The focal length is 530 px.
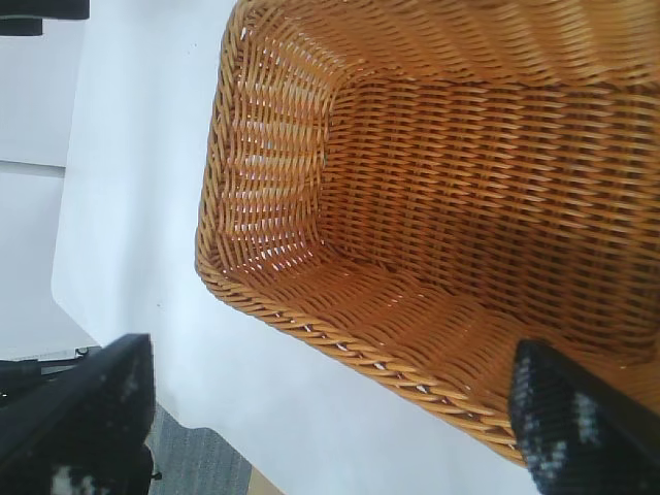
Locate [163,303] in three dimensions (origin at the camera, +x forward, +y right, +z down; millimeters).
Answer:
(512, -164, 66)

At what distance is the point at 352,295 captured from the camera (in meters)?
0.31

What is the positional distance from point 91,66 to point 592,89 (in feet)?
1.85

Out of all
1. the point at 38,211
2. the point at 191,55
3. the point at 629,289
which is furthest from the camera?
the point at 38,211

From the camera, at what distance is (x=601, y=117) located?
10.13 inches

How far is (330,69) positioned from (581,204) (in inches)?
7.08

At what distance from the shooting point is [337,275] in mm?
333

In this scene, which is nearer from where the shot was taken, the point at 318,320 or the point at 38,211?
the point at 318,320

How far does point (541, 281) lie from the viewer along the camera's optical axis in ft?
0.89

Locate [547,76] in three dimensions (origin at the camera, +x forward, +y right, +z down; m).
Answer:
(0.271, 0.109, -0.081)

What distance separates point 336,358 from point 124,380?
16.3 centimetres

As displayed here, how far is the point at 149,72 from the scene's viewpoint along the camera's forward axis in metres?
0.54

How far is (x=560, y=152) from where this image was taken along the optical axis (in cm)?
26.8

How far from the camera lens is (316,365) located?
376 mm

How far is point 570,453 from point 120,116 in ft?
1.89

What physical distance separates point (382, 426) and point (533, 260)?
14.4cm

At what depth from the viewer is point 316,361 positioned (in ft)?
1.24

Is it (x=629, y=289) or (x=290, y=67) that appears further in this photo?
(x=290, y=67)

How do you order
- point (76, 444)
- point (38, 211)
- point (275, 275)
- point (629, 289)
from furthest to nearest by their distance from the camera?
1. point (38, 211)
2. point (275, 275)
3. point (629, 289)
4. point (76, 444)

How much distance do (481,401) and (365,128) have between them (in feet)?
0.64

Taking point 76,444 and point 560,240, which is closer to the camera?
point 76,444

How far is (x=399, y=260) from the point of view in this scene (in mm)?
328

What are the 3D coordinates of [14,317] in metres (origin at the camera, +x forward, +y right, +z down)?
(0.714, -0.425, 0.109)
